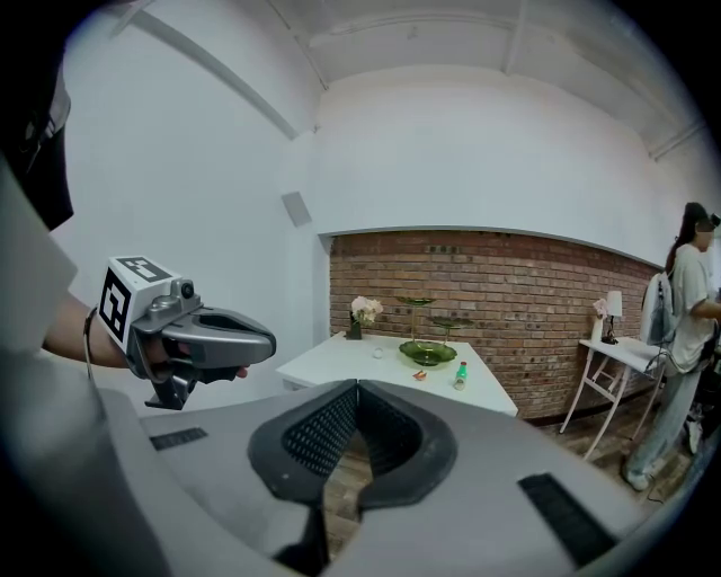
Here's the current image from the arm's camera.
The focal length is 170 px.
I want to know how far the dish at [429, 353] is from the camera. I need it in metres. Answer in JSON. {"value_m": 0.723}
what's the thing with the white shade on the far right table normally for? It's a lamp, used to light up the area around it.
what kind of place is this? An indoor room with white upper walls, a brick lower wall and a wood-look floor.
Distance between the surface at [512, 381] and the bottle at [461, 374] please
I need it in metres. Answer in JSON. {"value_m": 0.916}
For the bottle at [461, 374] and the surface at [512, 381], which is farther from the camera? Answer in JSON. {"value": "surface at [512, 381]"}
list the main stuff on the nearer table flowers in a dark vase, green tiered stand, small green bottle, small reddish item, small whitish item
